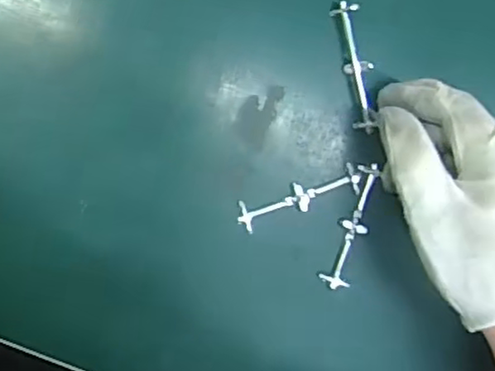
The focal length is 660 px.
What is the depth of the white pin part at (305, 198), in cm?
36.4
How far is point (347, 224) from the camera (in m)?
0.367
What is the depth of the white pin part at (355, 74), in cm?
36.6
